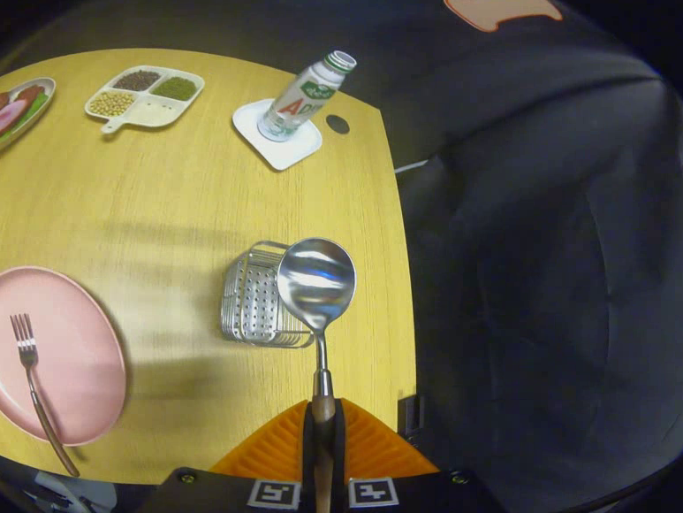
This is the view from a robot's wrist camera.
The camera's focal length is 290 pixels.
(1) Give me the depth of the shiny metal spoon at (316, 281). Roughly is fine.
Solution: 14 centimetres, roughly.
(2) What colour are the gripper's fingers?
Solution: The gripper's fingers are orange.
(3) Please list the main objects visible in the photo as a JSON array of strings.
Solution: ["table", "plate", "fork", "ladle-like spoon", "metal wire basket", "bottle", "small square dish", "divided dish with contents", "oval dish with food-like items", "gripper"]
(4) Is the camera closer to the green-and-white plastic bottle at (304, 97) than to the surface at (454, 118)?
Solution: Yep
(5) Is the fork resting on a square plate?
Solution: No, the fork is resting on a round plate.
